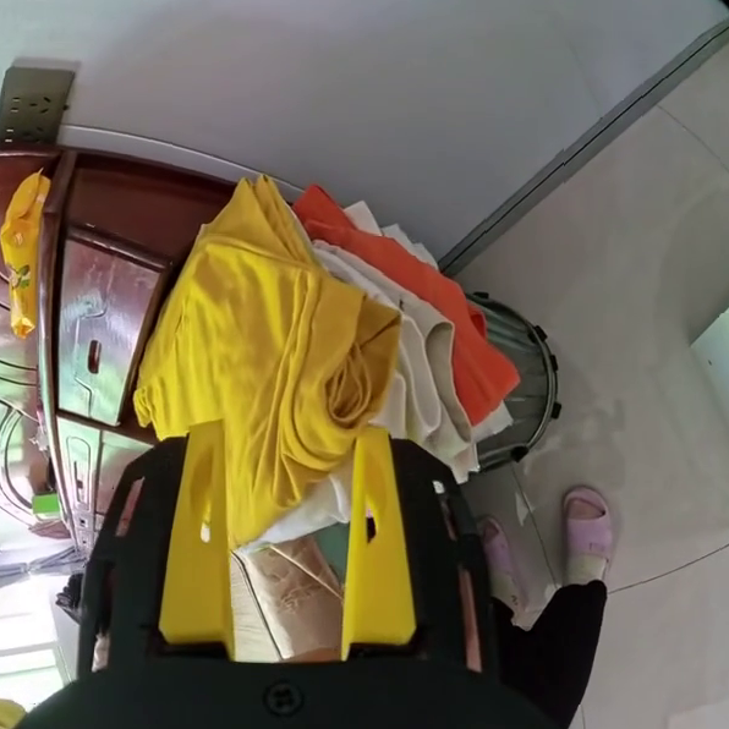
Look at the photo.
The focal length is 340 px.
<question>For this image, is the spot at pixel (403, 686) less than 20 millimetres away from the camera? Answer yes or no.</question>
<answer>no</answer>
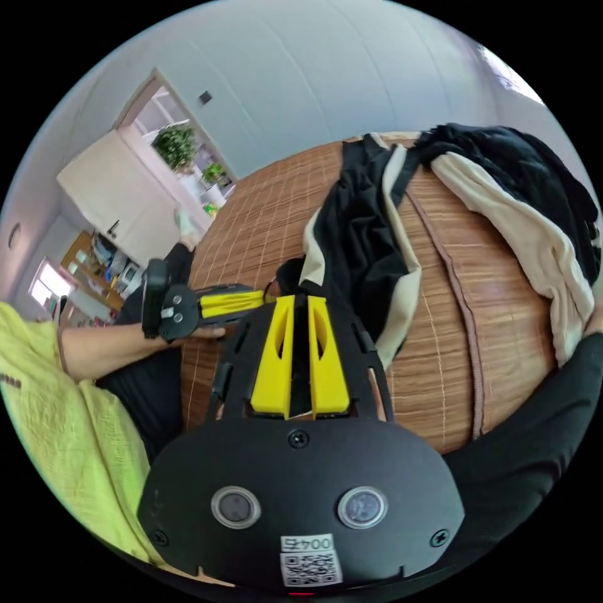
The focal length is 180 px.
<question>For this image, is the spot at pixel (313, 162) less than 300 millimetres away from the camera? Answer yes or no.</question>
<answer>no</answer>
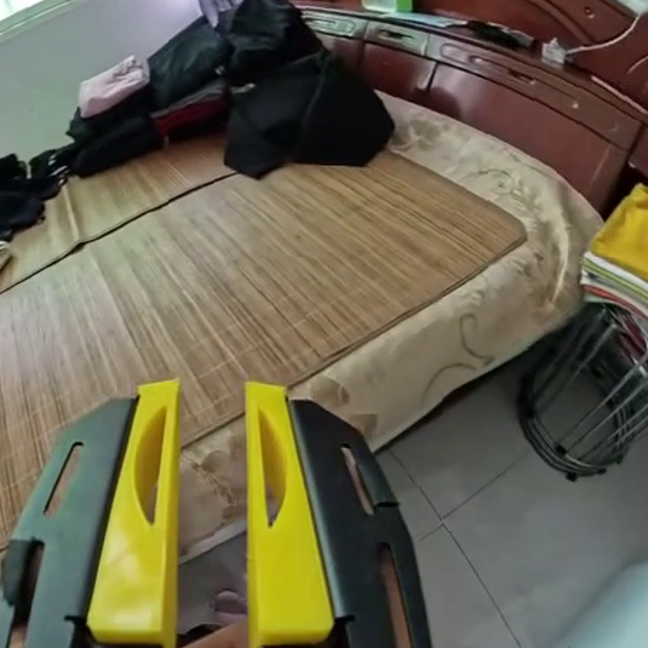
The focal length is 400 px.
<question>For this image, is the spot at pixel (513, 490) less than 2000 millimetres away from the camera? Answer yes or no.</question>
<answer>yes</answer>
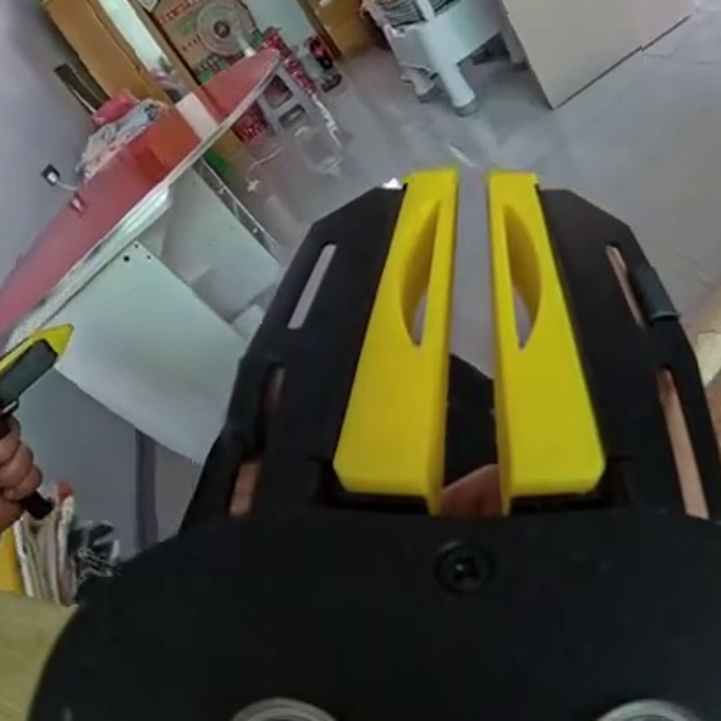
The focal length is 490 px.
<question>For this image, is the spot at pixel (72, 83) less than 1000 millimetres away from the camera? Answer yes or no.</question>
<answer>no</answer>
